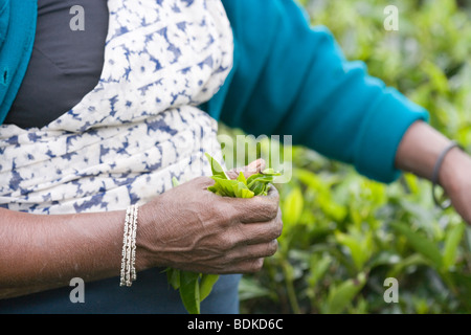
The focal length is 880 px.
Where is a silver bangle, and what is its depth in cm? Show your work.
Location: (129, 247)
Opposite edges: (127, 285), (132, 205)
Size in the image = sqrt((132 - 127)**2 + (285 - 205)**2) = 80 px
Real size ~ 6.3 cm
Distance = focal length * real size / size in the image = 880 * 6.3 / 80 = 69.3 cm
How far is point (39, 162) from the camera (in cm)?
71.1
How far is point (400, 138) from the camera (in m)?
0.905
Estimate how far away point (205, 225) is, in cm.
68.4
